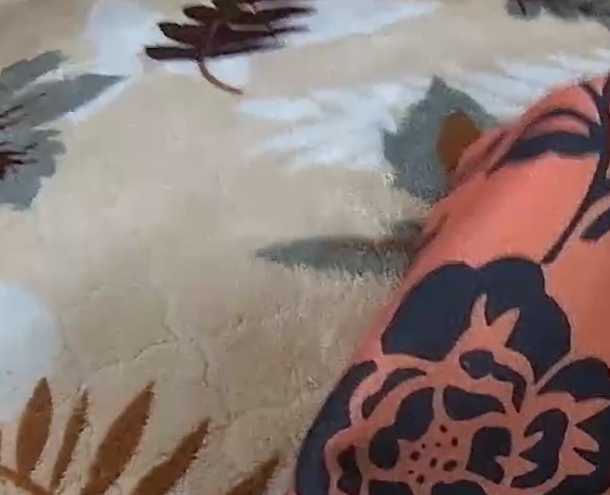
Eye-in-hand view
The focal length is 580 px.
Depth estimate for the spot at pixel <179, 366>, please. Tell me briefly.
About 15.3 cm.
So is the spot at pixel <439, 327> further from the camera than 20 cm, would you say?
No.
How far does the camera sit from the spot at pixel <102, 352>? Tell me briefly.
15.8 cm from the camera.
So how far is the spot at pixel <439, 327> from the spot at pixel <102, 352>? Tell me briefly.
Somewhere around 10.1 cm.
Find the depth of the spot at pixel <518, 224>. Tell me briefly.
That's 10.7 cm.
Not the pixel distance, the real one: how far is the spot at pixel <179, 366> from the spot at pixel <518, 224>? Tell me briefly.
9.6 cm or so.
